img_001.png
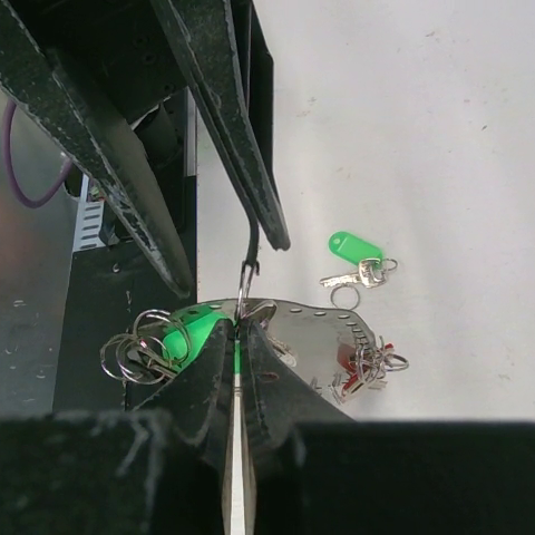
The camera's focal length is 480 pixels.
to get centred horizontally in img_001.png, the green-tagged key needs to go left.
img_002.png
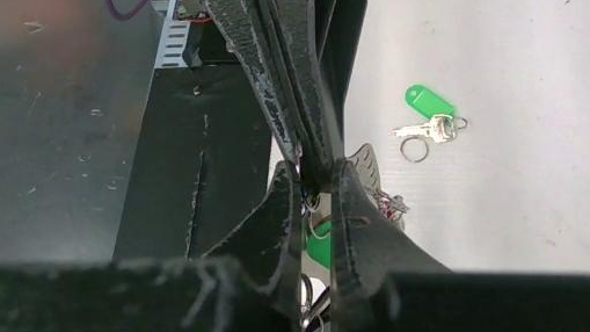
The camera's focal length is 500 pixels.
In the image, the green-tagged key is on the right.
